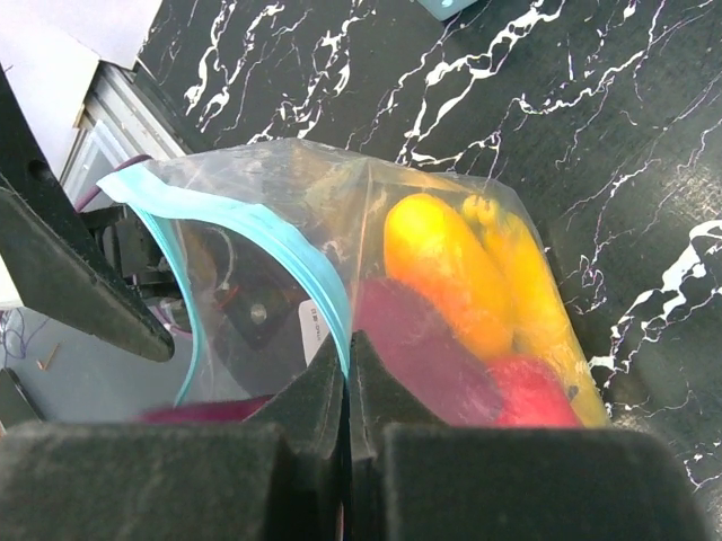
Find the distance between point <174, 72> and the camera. 0.543 m.
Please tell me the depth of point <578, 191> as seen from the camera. I'd say 0.328 m.
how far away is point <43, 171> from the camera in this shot Roughly 0.172 m.
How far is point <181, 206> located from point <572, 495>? That's roughly 0.139 m.
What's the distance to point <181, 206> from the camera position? About 0.147 m from the camera.
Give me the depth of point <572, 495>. 0.032 m, roughly.
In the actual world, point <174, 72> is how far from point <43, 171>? They're about 0.425 m apart.
